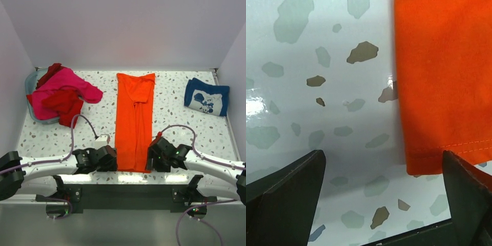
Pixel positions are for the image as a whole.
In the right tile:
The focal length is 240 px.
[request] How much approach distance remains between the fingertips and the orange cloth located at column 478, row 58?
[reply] 4.7 centimeters.
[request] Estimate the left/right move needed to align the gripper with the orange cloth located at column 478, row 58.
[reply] Right by 6.1 centimeters.
